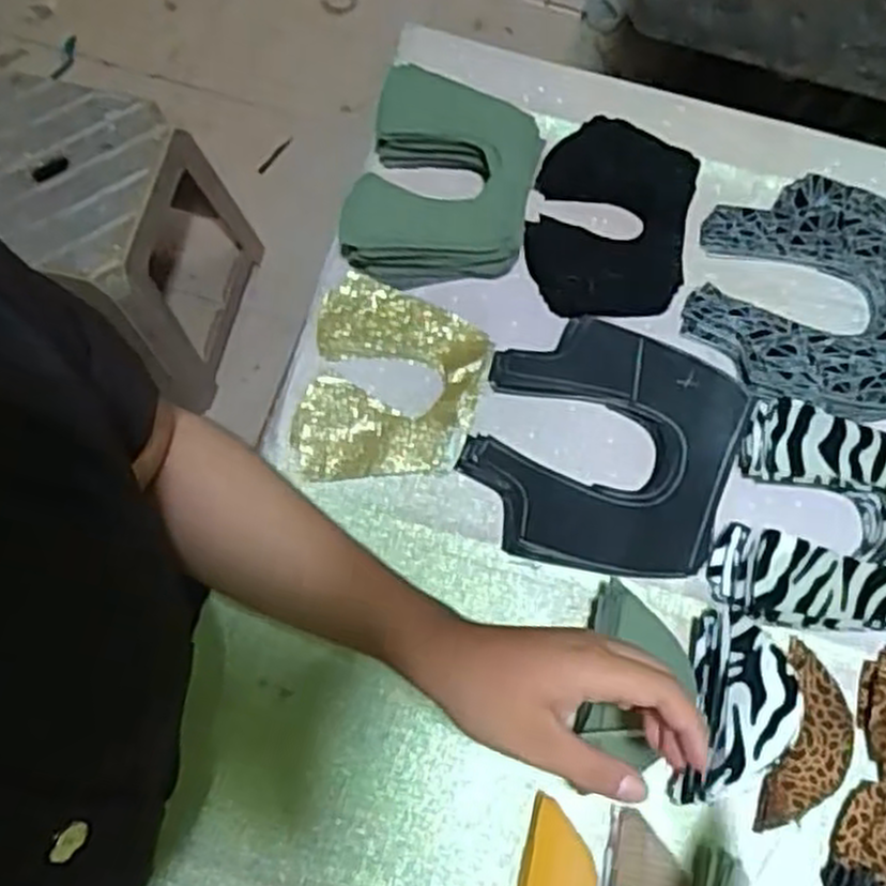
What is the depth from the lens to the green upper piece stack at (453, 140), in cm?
68.6
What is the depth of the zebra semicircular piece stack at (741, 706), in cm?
55.2
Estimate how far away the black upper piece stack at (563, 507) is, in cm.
62.9
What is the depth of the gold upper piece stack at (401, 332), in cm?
64.9
